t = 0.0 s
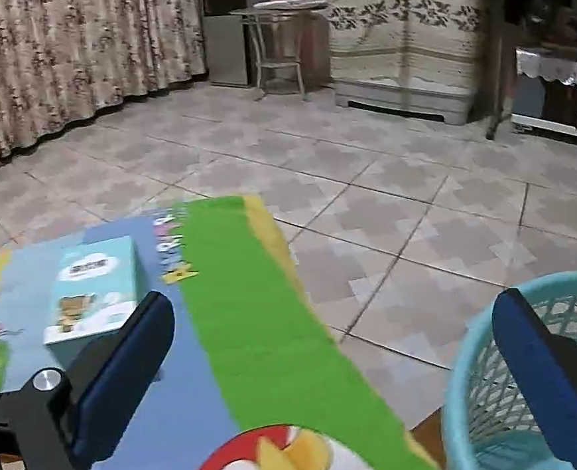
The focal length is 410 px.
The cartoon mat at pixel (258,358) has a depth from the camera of 0.9 feet.
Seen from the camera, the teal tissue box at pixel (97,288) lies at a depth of 0.9 feet.
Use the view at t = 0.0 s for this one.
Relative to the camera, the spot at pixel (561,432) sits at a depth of 0.2 feet.
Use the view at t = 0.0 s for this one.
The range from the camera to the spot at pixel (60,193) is 5.1 feet.
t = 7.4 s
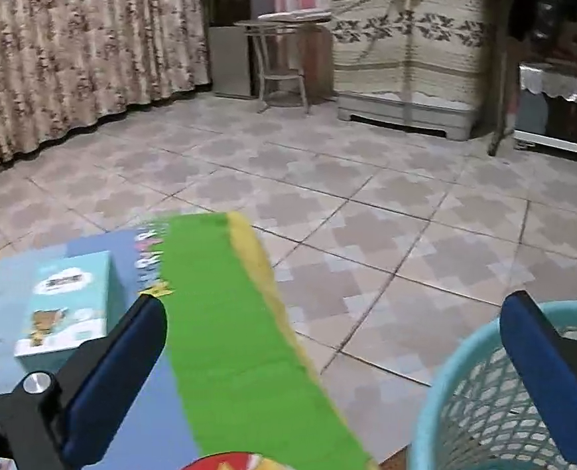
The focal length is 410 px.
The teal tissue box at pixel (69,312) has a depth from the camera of 0.8 feet.
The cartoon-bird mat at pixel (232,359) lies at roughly 0.9 feet from the camera.
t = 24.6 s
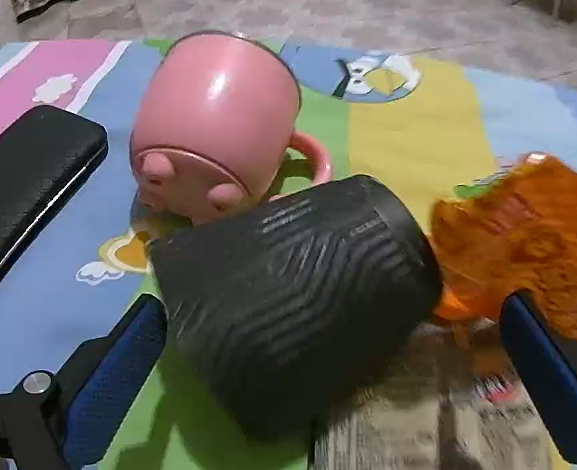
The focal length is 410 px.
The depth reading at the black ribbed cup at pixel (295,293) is 0.3 feet.
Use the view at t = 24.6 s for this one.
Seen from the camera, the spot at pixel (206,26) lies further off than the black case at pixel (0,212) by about 3.9 feet.
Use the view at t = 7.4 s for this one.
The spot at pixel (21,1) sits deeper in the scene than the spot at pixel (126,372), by 5.1 feet.
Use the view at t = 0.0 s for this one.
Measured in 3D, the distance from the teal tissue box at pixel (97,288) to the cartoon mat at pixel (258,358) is 0.4 feet.
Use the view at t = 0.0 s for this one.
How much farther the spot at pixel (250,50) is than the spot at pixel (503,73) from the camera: 2.6 feet.
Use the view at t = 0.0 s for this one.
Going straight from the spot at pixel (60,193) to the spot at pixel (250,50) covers 5.1 feet.
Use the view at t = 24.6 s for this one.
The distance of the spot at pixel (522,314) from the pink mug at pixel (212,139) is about 0.4 feet.
